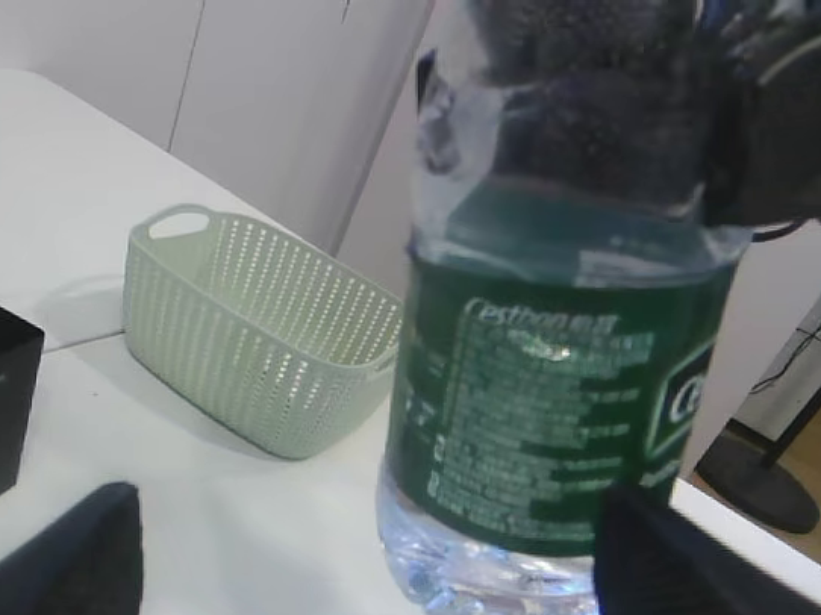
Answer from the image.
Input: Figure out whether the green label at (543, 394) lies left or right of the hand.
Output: right
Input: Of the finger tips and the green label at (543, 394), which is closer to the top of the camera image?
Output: the green label at (543, 394)
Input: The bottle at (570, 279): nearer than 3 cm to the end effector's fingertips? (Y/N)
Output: N
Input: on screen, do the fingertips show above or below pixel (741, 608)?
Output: above
